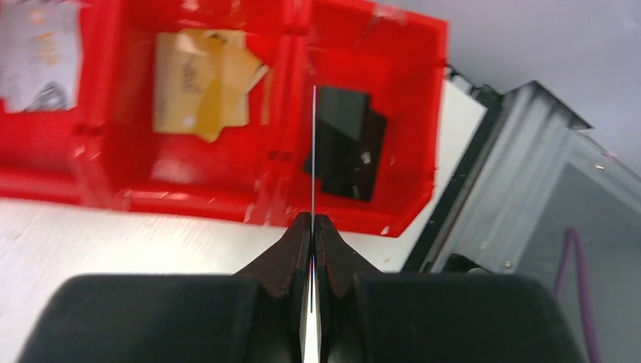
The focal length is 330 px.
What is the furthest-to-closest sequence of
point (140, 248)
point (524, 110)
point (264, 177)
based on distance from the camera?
point (524, 110) → point (140, 248) → point (264, 177)

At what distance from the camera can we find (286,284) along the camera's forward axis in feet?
0.242

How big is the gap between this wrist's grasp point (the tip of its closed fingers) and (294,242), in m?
0.043

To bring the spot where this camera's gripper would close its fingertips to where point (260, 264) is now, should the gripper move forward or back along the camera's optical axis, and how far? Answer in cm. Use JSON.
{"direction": "back", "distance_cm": 6.2}

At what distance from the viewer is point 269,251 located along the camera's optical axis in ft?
0.321

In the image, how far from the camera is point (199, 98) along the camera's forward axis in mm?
287

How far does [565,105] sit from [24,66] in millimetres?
534

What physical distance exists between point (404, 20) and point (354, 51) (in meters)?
0.069

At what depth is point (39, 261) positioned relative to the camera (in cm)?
26.7

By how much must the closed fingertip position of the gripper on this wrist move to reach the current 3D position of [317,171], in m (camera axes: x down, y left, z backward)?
(-0.027, -0.002, -0.158)

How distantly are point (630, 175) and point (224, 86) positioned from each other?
0.476 m

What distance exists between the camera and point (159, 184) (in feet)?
0.915

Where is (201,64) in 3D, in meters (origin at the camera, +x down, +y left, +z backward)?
(-0.102, 0.103, -0.288)

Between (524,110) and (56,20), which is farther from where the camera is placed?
(524,110)

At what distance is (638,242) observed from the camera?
0.392 m

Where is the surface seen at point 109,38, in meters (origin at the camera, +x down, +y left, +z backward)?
(-0.091, 0.133, -0.208)

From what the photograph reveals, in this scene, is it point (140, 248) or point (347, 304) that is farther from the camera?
point (140, 248)

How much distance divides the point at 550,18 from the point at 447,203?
185 millimetres

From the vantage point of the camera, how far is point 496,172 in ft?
1.165

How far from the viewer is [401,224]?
0.278 metres

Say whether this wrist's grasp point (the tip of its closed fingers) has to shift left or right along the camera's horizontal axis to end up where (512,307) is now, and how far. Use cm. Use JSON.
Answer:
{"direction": "right", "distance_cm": 2.2}

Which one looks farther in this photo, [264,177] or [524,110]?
[524,110]

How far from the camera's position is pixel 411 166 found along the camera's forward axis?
0.271m

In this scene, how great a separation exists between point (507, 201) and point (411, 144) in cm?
16.2

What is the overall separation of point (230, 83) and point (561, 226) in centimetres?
39.0

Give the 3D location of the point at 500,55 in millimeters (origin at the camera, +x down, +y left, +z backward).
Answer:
(-132, -192, -342)

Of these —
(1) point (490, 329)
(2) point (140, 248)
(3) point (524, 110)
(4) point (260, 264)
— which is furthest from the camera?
(3) point (524, 110)
